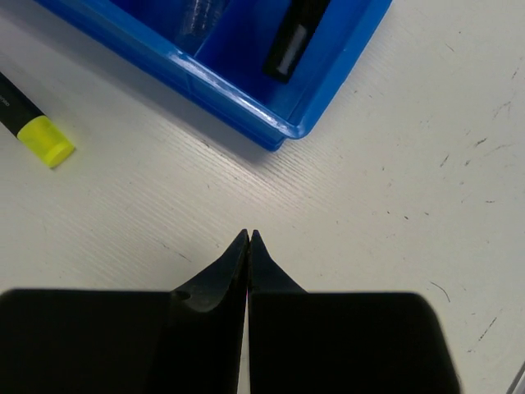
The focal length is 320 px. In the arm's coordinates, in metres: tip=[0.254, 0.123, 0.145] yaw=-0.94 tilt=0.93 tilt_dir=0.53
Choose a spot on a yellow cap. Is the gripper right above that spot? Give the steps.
Yellow cap: at (41, 135)
Where the gripper would land: (234, 226)
Gap right in the image ≈ -0.151 m
Gap up in the image ≈ 0.069 m
Image right, in the arm's axes = (cos(yaw), sin(yaw)) = (cos(-0.94), sin(-0.94)) = (0.590, -0.808)
Image up, in the arm's axes = (-sin(yaw), cos(yaw)) = (0.808, 0.590)
Move = gap right * image right + gap up * image up = -0.151 * (0.590, -0.808) + 0.069 * (0.808, 0.590) = (-0.033, 0.163) m
Goal = tip + move = (0.254, 0.123) + (-0.033, 0.163) = (0.221, 0.286) m
Length of the move = sqrt((-0.033)^2 + 0.163^2) = 0.166 m
Lined up (within 0.02 m)? 0.166 >= 0.02, so no
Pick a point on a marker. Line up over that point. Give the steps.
Marker: at (22, 118)
Where the gripper would land: (234, 226)
Gap right in the image ≈ -0.164 m
Gap up in the image ≈ 0.082 m
Image right, in the arm's axes = (cos(yaw), sin(yaw)) = (cos(-0.94), sin(-0.94)) = (0.590, -0.808)
Image up, in the arm's axes = (-sin(yaw), cos(yaw)) = (0.808, 0.590)
Move = gap right * image right + gap up * image up = -0.164 * (0.590, -0.808) + 0.082 * (0.808, 0.590) = (-0.031, 0.181) m
Goal = tip + move = (0.254, 0.123) + (-0.031, 0.181) = (0.223, 0.304) m
Length of the move = sqrt((-0.031)^2 + 0.181^2) = 0.184 m
Lined up already (within 0.02 m)? 0.184 >= 0.02, so no
